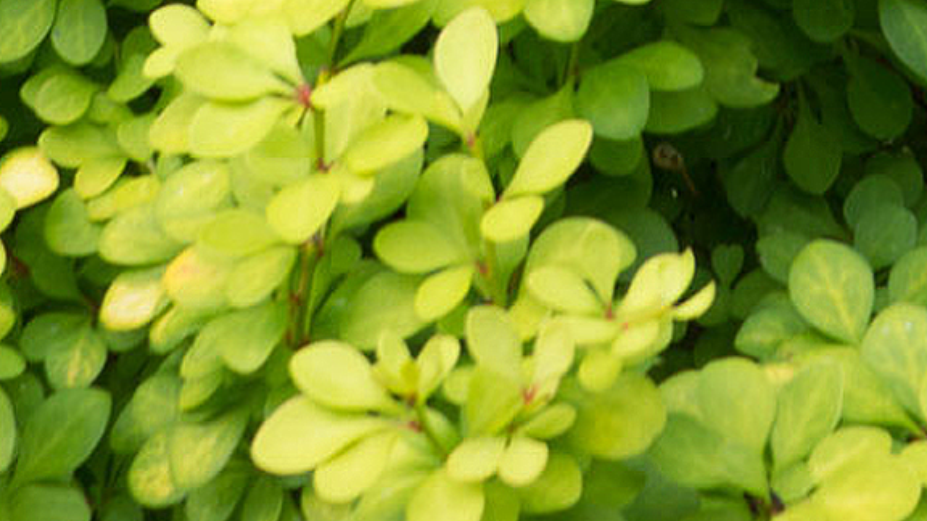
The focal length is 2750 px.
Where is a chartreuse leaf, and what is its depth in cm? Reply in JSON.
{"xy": [832, 290], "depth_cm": 46.6}
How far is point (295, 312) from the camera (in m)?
0.457
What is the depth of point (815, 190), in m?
0.522
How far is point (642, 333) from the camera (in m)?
0.414
